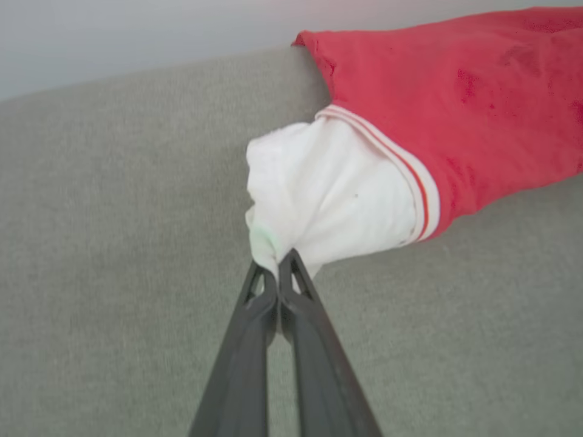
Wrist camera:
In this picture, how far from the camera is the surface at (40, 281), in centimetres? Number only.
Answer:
20.8
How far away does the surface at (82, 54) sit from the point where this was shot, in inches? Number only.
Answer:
12.7
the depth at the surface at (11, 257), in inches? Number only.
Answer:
8.5
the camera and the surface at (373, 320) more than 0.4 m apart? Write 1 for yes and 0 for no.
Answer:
0
